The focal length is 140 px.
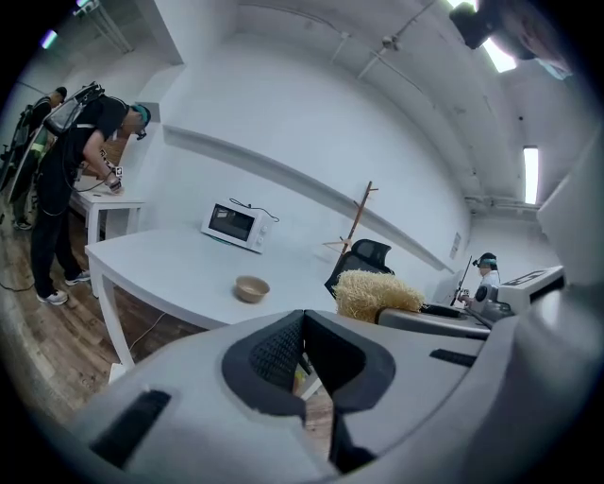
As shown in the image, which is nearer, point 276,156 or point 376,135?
point 276,156

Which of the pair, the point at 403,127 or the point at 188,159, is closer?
the point at 188,159

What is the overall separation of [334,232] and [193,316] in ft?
4.64

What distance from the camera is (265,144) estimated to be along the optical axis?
1081 mm

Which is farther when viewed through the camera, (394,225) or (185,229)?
(394,225)

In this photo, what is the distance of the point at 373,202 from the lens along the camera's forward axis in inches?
55.49

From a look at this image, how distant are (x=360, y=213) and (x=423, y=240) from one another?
1.31 meters

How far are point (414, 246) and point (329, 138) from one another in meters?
1.90

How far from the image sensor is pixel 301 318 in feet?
0.34

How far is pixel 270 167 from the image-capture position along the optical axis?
125.4cm

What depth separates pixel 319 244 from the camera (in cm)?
150.0

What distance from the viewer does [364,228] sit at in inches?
62.62

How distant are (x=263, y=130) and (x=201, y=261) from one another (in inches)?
46.91

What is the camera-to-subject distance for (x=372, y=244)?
39.78 inches

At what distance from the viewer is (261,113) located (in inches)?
39.83

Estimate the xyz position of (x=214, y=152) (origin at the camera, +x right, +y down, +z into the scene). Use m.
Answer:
(-0.830, -0.846, 1.104)

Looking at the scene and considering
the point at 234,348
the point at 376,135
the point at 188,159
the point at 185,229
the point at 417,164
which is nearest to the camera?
the point at 234,348

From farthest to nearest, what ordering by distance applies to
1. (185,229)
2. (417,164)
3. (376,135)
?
(417,164), (376,135), (185,229)

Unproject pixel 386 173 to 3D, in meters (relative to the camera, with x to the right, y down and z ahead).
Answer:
(0.958, -0.769, 1.385)

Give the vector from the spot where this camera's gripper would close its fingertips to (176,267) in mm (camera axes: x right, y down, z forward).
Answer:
(-430, 36, 272)

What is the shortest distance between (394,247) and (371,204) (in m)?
0.78

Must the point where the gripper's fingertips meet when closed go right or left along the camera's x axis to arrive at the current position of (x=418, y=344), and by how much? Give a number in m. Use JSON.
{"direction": "right", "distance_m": 0.046}

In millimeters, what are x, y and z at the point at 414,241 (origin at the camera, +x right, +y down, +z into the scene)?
(1591, 3, 1700)

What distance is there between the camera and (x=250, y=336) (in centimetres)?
7.0

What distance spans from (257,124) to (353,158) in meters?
0.97

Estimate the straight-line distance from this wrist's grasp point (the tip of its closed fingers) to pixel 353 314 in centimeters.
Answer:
4.8

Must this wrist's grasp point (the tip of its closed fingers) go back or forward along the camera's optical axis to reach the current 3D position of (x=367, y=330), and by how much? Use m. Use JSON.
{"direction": "back", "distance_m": 0.036}
